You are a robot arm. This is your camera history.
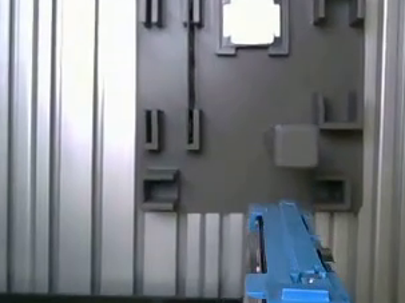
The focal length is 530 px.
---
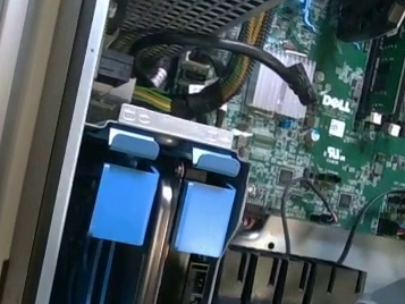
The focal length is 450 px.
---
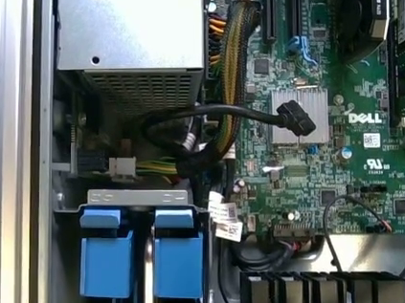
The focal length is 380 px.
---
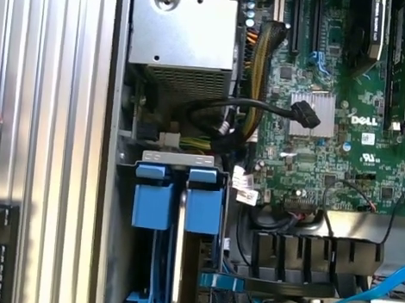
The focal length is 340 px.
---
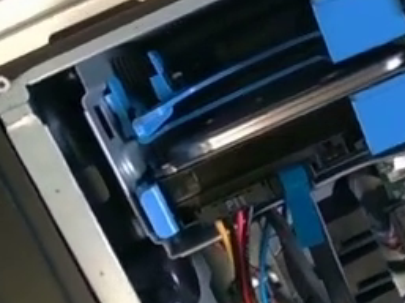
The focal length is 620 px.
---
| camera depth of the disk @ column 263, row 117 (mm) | 202 |
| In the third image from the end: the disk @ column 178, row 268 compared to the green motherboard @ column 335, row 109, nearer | disk |
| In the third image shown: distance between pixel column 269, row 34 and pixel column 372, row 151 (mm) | 126 |
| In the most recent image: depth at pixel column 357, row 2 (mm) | 184 |
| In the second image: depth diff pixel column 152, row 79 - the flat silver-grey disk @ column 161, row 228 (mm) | 134 |
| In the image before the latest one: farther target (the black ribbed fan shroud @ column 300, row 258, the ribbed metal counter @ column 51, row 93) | ribbed metal counter |
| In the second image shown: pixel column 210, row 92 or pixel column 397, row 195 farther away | pixel column 397, row 195 |
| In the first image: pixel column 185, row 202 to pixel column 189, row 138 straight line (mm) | 62 |
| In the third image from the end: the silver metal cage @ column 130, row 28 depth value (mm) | 163 |
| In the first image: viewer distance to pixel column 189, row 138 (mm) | 465 |
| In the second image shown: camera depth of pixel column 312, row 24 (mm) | 349 |
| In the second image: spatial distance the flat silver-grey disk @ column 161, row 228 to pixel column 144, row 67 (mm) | 155 |
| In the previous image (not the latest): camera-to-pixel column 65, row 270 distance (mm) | 361 |
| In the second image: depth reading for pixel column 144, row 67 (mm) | 294 |
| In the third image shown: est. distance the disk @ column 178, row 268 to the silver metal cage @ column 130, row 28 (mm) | 106 |
